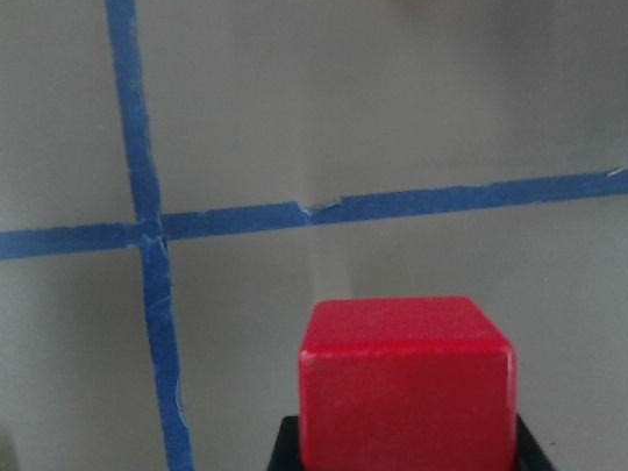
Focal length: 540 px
Should the gripper go up or down in the onboard camera view so it's aimed squarely at the red block @ column 407, row 411?
Up, in its own frame.
